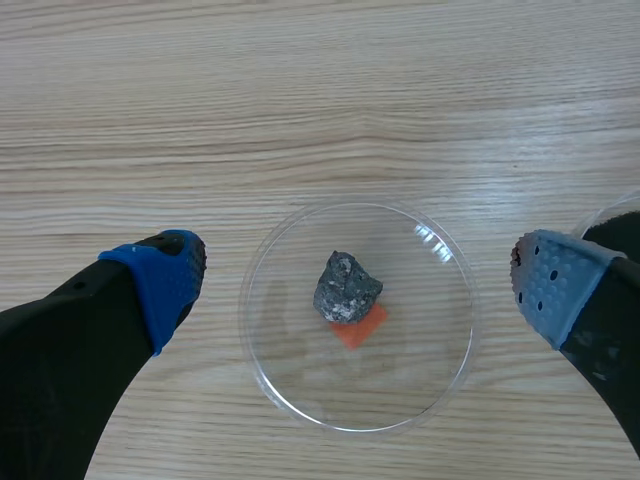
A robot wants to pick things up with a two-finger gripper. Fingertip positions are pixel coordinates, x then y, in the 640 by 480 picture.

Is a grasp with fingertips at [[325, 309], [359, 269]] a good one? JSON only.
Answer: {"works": false, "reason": "too_narrow"}

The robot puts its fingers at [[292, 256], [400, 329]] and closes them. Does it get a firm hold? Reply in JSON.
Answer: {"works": true}

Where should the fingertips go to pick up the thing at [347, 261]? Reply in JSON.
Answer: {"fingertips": [[322, 381], [366, 204]]}

